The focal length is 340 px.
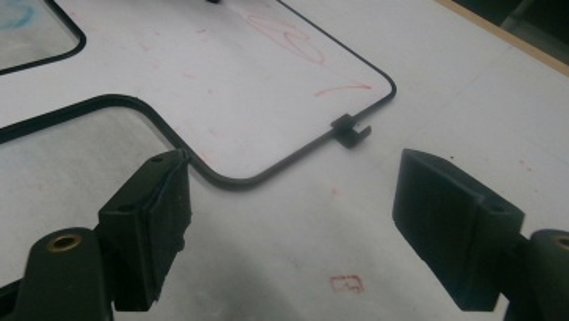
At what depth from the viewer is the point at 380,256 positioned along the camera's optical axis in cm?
15.6

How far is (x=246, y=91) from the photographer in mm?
198

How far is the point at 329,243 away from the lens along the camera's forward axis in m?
0.153

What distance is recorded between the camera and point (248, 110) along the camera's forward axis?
0.618 feet

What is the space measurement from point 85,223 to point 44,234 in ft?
0.046

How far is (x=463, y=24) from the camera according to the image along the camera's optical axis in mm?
369

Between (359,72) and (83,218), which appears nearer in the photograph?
(83,218)

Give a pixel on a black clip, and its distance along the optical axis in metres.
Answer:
(350, 130), 0.199 metres

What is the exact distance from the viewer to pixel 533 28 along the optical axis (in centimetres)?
139.0

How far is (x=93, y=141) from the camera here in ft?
0.501

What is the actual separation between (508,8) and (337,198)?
64.82 inches

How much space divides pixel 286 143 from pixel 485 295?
11.9 cm

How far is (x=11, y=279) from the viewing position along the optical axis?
0.109 m

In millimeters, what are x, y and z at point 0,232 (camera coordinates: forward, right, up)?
(117, -103, -26)

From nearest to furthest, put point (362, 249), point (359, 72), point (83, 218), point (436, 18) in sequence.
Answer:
point (83, 218) → point (362, 249) → point (359, 72) → point (436, 18)

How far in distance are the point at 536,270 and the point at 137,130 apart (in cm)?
15.8

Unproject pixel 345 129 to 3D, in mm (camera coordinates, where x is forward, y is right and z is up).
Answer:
(197, 35, 18)

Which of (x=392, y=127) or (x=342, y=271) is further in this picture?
(x=392, y=127)
